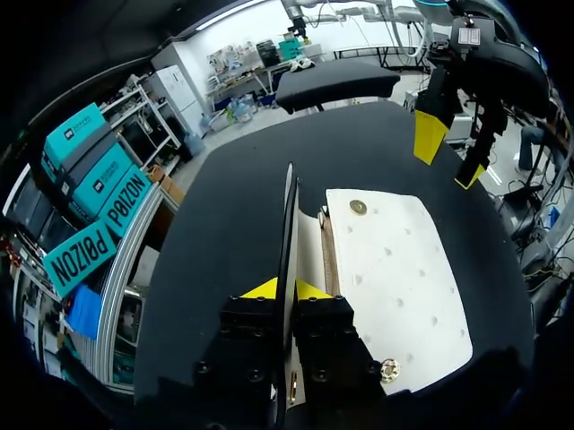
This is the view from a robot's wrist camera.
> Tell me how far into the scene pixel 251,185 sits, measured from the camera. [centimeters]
Looks like 41.2 cm.
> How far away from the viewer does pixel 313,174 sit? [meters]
Maybe 0.364 m.
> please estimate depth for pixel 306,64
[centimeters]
About 143.9 cm.
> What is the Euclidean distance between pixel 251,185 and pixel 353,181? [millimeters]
I'd say 217 mm.
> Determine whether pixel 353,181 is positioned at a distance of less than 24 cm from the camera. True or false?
false
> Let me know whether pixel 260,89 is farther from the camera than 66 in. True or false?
true
